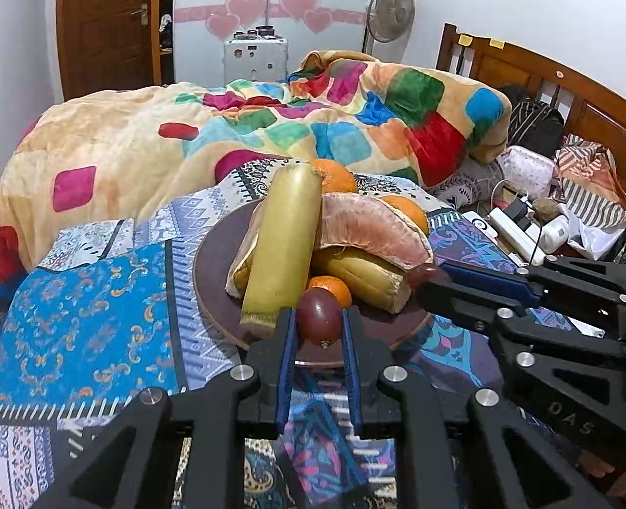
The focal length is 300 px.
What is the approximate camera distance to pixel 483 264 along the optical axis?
0.854 feet

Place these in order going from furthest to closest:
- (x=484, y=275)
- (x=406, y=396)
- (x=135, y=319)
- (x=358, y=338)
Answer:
1. (x=135, y=319)
2. (x=484, y=275)
3. (x=358, y=338)
4. (x=406, y=396)

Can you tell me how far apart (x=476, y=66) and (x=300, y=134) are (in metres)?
1.260

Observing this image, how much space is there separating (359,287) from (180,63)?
1948mm

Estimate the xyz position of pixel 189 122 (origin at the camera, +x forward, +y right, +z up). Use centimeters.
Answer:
(57.3, -27.3, 28.5)

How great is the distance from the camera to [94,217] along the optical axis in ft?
1.207

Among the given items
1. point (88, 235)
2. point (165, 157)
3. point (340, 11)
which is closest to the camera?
point (88, 235)

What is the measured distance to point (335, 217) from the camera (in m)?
0.208

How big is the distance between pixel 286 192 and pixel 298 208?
13 millimetres

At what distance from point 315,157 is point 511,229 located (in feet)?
1.534

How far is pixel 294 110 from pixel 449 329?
1.990 ft

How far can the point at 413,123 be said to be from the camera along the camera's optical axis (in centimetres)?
62.7

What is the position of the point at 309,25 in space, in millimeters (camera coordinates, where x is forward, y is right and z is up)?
(1578, -39, 1515)

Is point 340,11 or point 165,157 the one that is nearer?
point 165,157

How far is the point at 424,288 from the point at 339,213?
8.9 cm

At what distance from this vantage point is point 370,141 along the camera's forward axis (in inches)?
21.97

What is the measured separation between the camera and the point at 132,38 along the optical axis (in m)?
1.538

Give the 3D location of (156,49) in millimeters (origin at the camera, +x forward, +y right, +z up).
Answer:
(1323, -964, 1215)

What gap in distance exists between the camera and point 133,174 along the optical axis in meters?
0.409

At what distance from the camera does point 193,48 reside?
1439 millimetres

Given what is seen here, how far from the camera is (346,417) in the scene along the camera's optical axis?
0.161 metres

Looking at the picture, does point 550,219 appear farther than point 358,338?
Yes

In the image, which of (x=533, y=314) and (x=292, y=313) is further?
(x=533, y=314)
